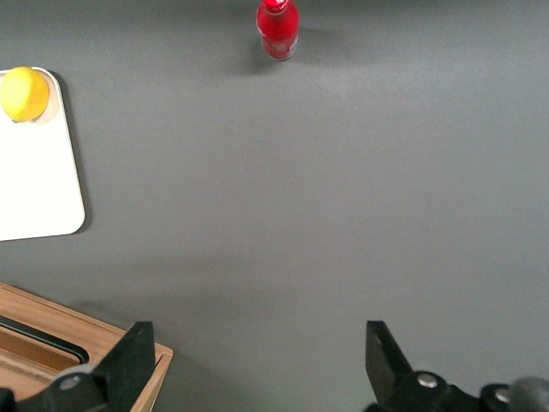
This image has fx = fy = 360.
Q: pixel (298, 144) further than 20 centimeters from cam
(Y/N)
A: Y
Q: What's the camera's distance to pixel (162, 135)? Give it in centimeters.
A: It's about 56.6 centimeters away.
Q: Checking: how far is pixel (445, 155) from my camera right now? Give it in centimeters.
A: Approximately 56.0 centimeters.
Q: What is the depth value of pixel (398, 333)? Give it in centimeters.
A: Maybe 61.2 centimeters.
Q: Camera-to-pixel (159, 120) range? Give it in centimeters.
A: About 56.3 centimeters.
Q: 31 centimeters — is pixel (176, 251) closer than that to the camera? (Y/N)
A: N
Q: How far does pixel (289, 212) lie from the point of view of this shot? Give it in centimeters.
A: Pixel (289, 212) sits about 58.1 centimeters away.
